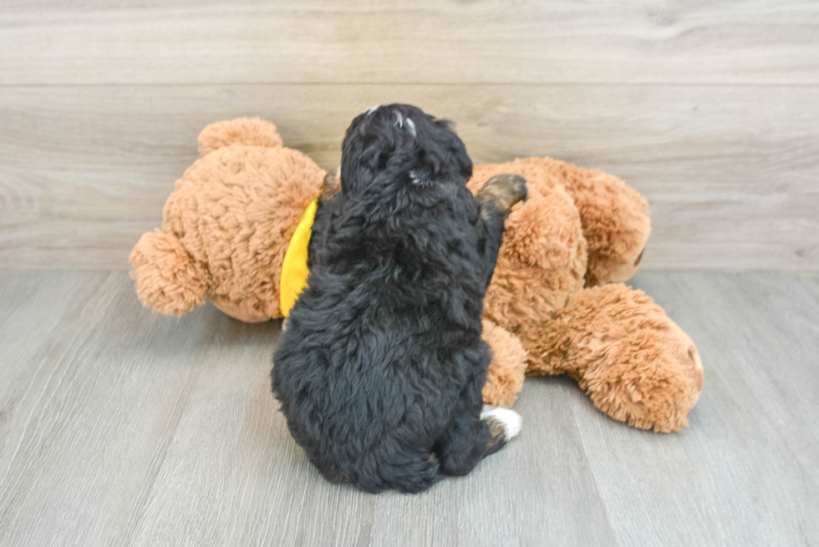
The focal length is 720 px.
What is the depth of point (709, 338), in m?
0.691
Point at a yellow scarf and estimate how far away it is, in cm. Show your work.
Position in the image: (297, 261)
Endpoints: (284, 316), (316, 198)
Size in the image = √((316 - 284)² + (316 - 198)²) = 122 px
Physical size ≈ 10.3 cm
Distance = focal length · physical size / size in the image = 720 · 10.3 / 122 = 60.8 cm
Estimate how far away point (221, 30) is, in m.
0.670
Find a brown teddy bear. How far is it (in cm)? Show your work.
Position in the image: (523, 298)
Endpoints: (168, 206), (690, 340)
Size in the image = √((690 - 168)² + (340 - 206)²) = 539 px
Physical size ≈ 47.2 cm
Distance = focal length · physical size / size in the image = 720 · 47.2 / 539 = 63.1 cm
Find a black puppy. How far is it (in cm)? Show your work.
Position in the image: (395, 311)
Endpoints: (378, 488), (415, 108)
Size in the image = √((415 - 378)² + (488 - 108)²) = 382 px
Physical size ≈ 27.3 cm
Distance = focal length · physical size / size in the image = 720 · 27.3 / 382 = 51.5 cm
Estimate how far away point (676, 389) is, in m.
0.569
